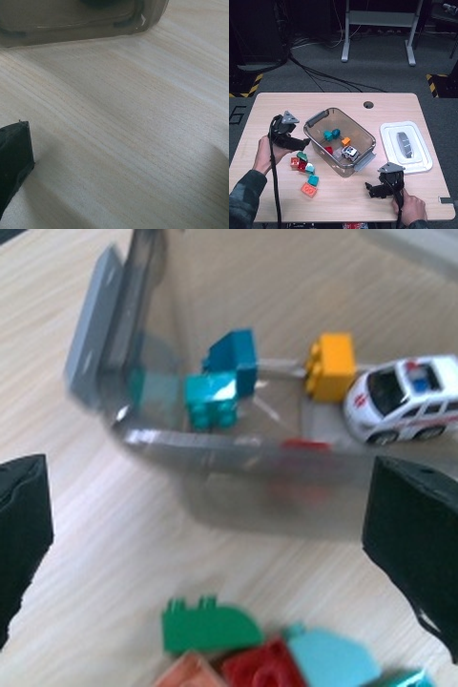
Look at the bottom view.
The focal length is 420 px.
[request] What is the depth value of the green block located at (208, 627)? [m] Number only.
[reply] 0.198
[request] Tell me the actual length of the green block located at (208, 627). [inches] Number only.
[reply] 1.7
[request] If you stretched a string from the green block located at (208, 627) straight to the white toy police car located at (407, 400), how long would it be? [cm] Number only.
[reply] 16.5
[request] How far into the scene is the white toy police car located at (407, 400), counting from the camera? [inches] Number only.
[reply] 9.1
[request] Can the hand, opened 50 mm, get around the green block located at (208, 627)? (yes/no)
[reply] yes
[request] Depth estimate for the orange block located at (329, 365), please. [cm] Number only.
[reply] 25.4
